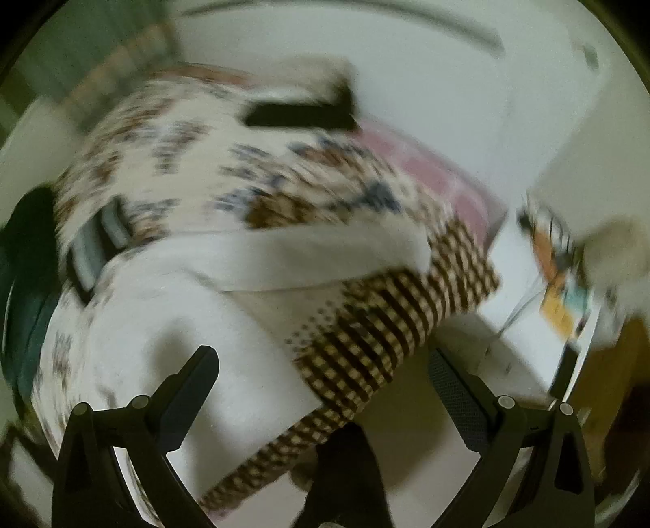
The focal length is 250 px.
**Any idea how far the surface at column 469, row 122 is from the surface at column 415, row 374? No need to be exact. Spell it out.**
Eighty-six centimetres

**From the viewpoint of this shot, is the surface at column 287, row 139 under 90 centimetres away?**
Yes

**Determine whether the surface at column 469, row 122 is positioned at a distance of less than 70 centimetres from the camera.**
Yes

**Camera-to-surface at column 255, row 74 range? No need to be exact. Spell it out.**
Seventy-five centimetres

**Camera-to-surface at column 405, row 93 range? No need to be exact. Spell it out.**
Fifty centimetres

